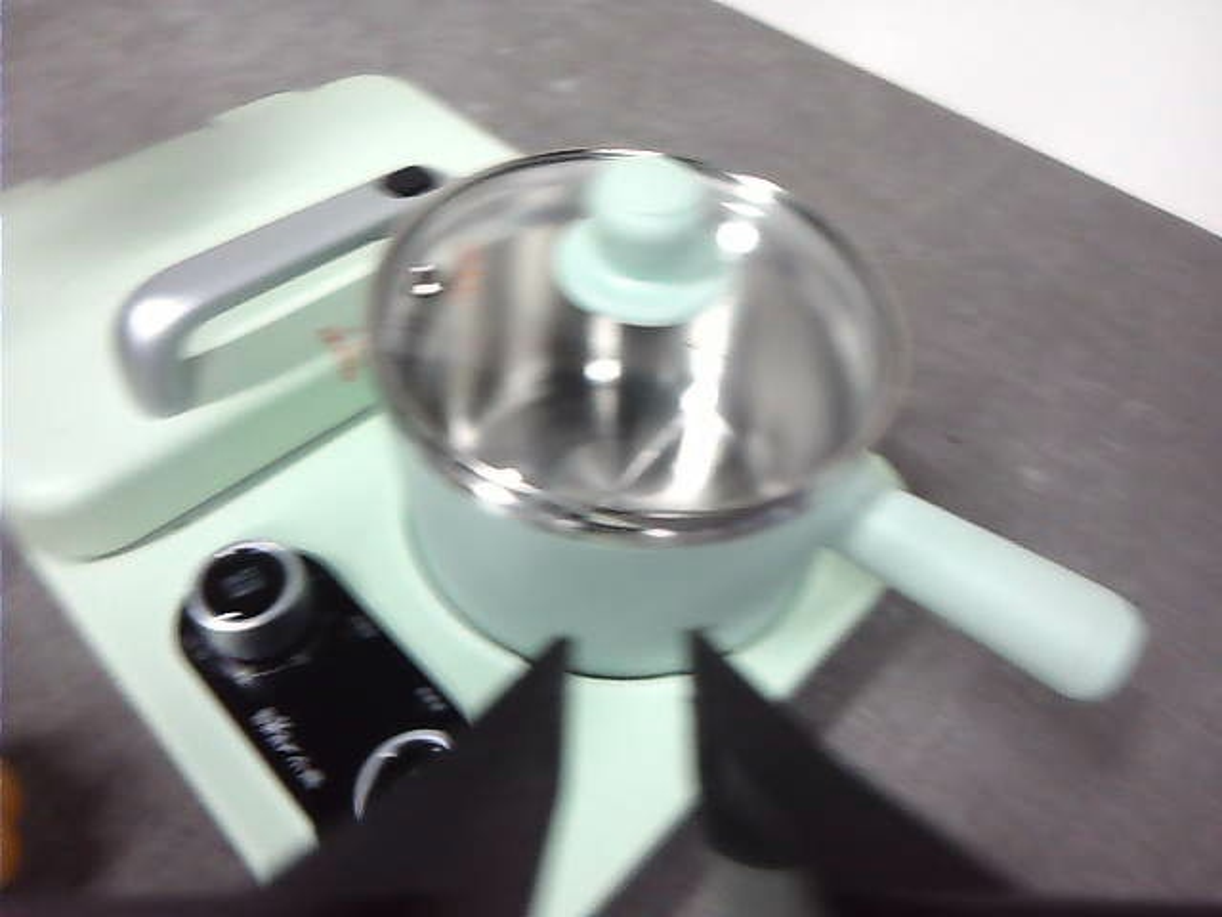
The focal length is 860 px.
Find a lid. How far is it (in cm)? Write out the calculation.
Pixel: (631, 344)
Endpoints: (372, 315), (900, 373)
Size in pixels = √((900 − 372)² + (373 − 315)²) = 531 px
Actual size ≈ 15.4 cm
Depth = focal length × actual size ÷ size in pixels = 860 × 15.4 ÷ 531 = 24.9 cm
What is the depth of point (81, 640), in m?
0.329
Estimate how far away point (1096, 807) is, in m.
0.322
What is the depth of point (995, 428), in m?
0.440
